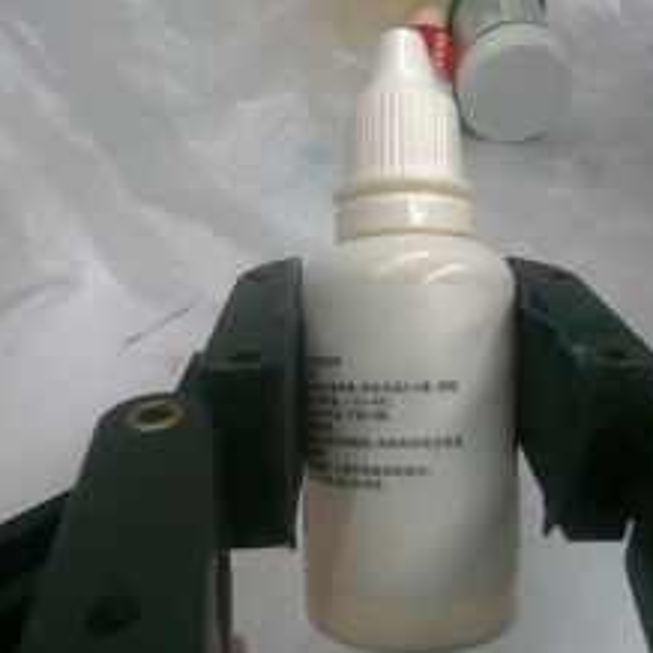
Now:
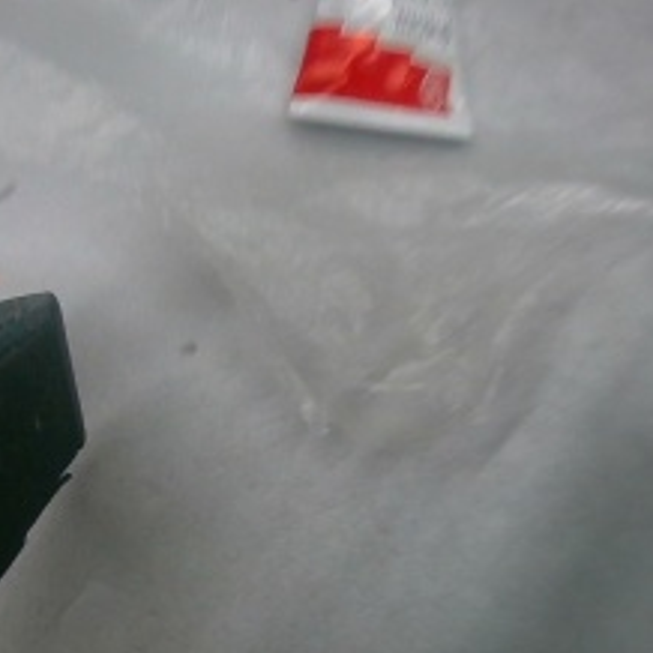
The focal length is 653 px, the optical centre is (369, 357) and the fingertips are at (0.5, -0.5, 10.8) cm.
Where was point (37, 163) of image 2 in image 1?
[205, 292]
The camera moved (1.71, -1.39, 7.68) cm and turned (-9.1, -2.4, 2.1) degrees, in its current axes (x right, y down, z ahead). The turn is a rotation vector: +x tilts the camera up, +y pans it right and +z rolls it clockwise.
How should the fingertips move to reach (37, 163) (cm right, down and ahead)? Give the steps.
Same point in image 1: (205, 292)
Lens distortion: small
Corrected for the turn = (205, 292) rotated by (9.1, 2.4, -2.1) degrees = (225, 192)
Disparity in x = 225 - 37 = 188 px
Pixels from centre = 225 - 369 = -144 px
Depth = (focal length * move right - pixels from centre * move ahead) / disparity = (653 * 1.71 - (-144) * 7.68) / 188 = (1116.63 - (-1105.92)) / 188 = 2222.55 / 188 = 11.8 cm
Right of the camera = (x - centre x) * depth / focal length = (37 - 369) * 11.8 / 653 = -6.0 cm
Down from the camera = (y - centre y) * depth / focal length = (163 - 357) * 11.8 / 653 = -3.5 cm
Offset = (right, down, depth) - fingertips = (-6.0, -3.5, 11.8) - (0.5, -0.5, 10.8) = (-6.5, -3.0, 1.0) cm
Between the fingers? no
